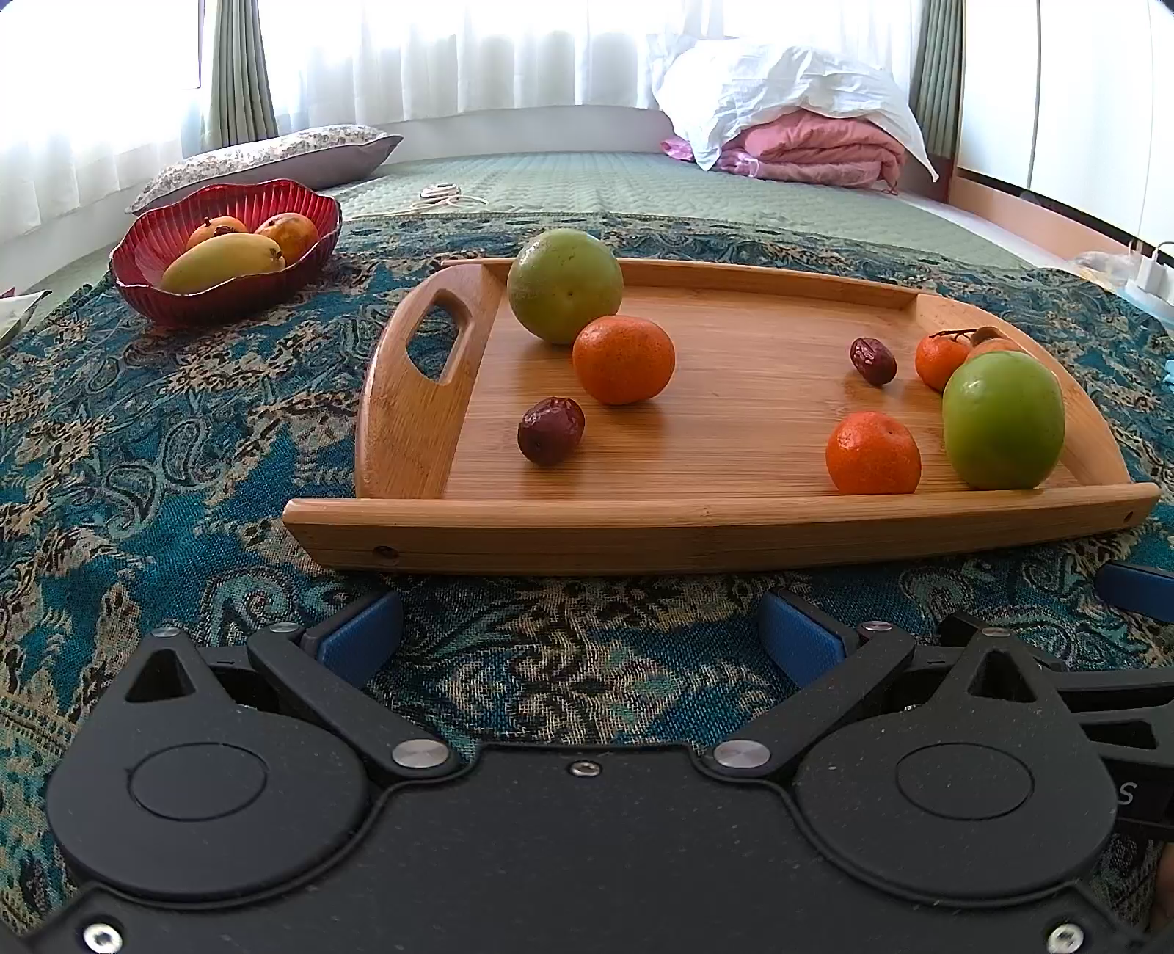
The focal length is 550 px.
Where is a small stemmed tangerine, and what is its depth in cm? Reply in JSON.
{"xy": [940, 360], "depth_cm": 24.1}
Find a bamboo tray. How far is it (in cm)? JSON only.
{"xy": [412, 412], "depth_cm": 19.3}
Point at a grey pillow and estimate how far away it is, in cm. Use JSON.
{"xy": [279, 158], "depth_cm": 96.8}
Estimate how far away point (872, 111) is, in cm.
105.8
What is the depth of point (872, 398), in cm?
24.1
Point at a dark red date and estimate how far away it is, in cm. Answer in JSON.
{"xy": [551, 430], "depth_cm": 18.6}
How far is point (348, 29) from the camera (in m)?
1.146
